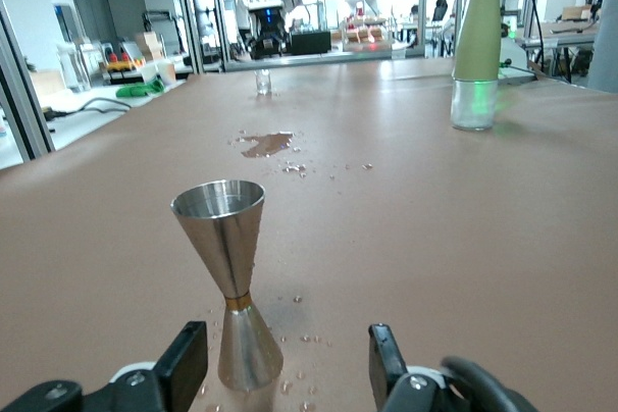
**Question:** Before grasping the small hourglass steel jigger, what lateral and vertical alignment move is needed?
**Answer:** 1.4in to the left, 0.5in up

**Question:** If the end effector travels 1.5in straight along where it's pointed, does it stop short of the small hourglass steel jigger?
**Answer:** yep

